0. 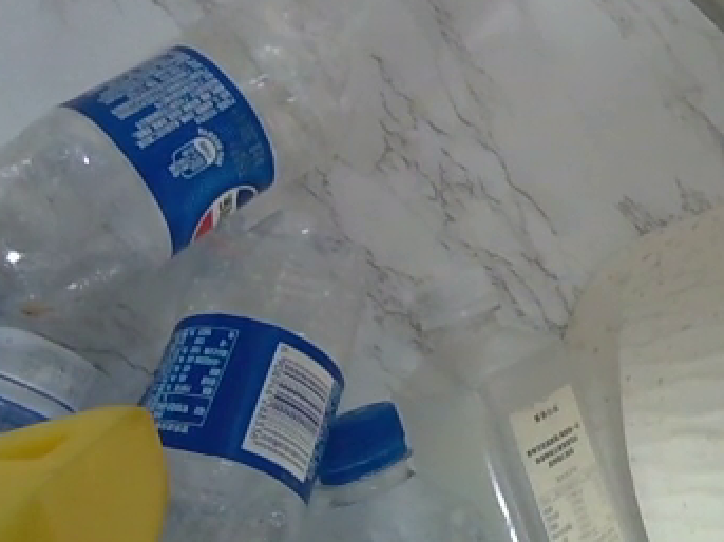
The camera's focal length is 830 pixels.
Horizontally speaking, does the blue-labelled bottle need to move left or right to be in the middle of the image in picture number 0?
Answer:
right
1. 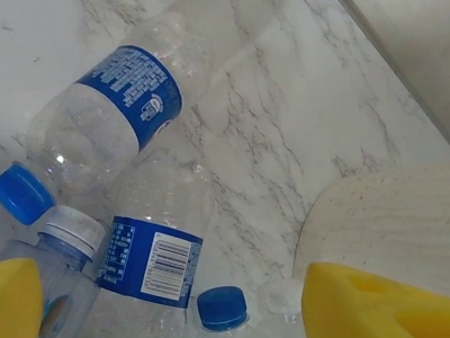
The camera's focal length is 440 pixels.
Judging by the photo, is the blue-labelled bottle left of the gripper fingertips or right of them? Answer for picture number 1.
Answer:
left
